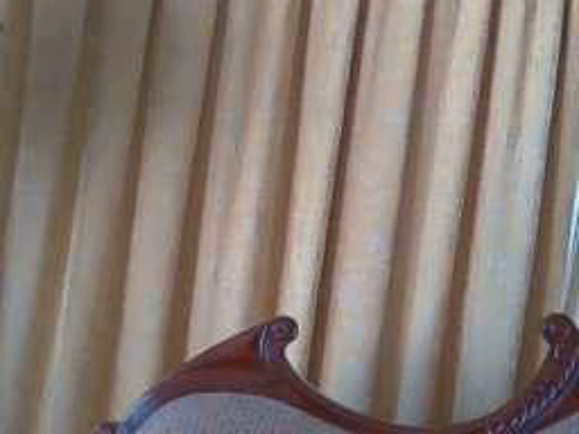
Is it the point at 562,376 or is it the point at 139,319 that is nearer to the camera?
the point at 562,376

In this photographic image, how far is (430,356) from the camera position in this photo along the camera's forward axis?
2.325 metres

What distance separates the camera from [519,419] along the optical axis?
5.811 ft

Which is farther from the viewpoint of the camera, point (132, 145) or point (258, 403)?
point (132, 145)

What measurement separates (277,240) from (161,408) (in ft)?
2.295

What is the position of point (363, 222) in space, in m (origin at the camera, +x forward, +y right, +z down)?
(2.325, 0.192, 0.016)

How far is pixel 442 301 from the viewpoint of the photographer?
2326 millimetres

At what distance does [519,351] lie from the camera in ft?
7.489

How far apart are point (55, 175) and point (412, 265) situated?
3.173 feet

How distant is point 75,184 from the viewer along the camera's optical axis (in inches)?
93.58

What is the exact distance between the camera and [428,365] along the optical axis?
2.325 meters

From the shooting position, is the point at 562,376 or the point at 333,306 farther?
the point at 333,306

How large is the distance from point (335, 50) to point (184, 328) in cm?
83.2

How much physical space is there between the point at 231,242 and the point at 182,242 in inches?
5.34

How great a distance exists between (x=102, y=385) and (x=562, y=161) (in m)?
1.348

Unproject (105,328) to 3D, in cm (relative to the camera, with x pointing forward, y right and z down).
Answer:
(238.2, -48.9, 30.0)

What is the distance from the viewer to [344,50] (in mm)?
2343

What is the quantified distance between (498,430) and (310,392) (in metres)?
0.387

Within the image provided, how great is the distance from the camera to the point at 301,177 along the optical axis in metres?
2.349

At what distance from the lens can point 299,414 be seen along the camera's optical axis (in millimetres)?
1760

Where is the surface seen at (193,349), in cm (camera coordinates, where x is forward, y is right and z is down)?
(234.4, -25.2, 34.9)
